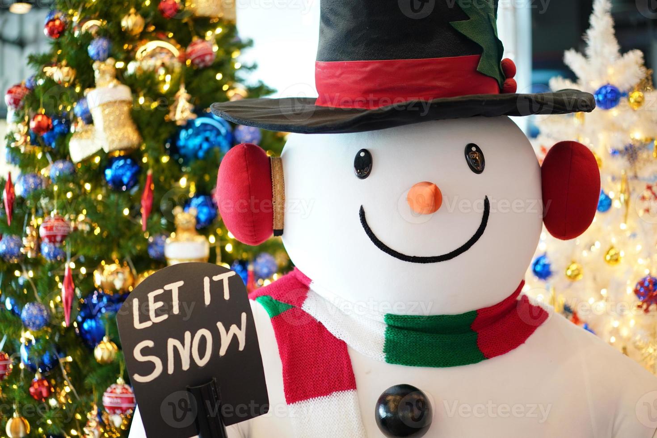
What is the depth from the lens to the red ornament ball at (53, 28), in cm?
214.1
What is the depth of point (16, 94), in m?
2.199
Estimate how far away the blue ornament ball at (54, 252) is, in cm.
208.4
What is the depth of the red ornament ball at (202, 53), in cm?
213.7
